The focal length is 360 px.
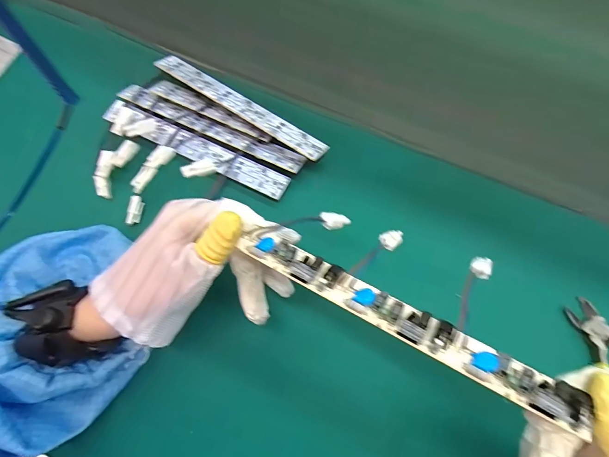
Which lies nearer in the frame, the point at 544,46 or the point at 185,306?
the point at 185,306

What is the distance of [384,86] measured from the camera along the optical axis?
1.728 ft

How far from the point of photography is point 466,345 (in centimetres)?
18.0

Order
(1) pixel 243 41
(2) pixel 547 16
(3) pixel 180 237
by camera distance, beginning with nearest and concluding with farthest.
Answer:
(3) pixel 180 237
(1) pixel 243 41
(2) pixel 547 16

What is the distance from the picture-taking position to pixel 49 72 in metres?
0.243

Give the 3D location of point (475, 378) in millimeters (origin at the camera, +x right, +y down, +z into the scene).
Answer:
(81, 71, 169)

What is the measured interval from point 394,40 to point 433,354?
47.6 cm

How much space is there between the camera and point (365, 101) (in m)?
0.525

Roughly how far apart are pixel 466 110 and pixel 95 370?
54.7cm

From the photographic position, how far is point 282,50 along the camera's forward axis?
1.478 feet

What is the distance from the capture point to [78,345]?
0.759 ft

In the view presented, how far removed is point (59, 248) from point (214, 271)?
0.154m

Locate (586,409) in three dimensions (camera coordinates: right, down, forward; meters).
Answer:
(0.124, 0.080, 0.157)

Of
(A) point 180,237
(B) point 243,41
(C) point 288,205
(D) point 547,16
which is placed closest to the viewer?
(A) point 180,237

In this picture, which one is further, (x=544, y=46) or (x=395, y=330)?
(x=544, y=46)

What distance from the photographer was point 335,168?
34.9 centimetres

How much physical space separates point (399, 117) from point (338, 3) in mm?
176

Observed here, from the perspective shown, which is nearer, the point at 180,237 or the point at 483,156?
the point at 180,237

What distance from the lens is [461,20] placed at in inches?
20.07

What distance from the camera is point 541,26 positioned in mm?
481

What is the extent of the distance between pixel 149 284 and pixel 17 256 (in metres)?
0.123

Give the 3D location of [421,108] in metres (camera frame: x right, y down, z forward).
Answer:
(0.176, -0.180, 0.534)

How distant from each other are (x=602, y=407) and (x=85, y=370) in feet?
0.963
